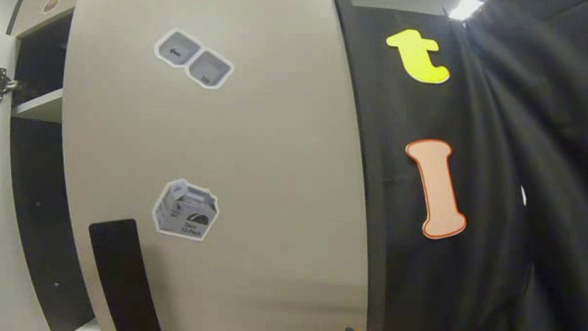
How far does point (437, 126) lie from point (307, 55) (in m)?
0.727

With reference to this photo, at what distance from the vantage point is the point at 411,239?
0.762m

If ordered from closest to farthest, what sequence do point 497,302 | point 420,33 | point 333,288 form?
point 333,288 → point 497,302 → point 420,33

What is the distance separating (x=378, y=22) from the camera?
3.320ft

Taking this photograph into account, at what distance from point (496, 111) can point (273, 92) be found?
0.909m

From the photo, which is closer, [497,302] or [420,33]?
[497,302]

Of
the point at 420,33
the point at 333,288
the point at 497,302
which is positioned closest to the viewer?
the point at 333,288

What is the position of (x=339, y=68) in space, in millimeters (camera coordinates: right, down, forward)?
(43, -104, 279)

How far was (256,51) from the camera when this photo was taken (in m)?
0.277

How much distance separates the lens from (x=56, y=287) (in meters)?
0.397

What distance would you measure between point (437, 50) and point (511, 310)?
101.1 cm

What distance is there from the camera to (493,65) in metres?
0.862

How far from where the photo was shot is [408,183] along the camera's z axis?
80.2 centimetres

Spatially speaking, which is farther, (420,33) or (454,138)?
(420,33)

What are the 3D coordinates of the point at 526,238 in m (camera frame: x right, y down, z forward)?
(0.705, 0.211, 0.720)

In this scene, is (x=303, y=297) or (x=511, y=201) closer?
(x=303, y=297)

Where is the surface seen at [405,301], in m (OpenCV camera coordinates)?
(0.313, 0.402, 0.732)

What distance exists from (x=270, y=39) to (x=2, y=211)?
47.1cm

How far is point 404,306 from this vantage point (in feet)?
2.392

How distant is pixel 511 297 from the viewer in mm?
703

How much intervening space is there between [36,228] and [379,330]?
0.561 metres

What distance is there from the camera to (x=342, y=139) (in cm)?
27.7

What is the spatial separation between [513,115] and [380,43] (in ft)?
1.665
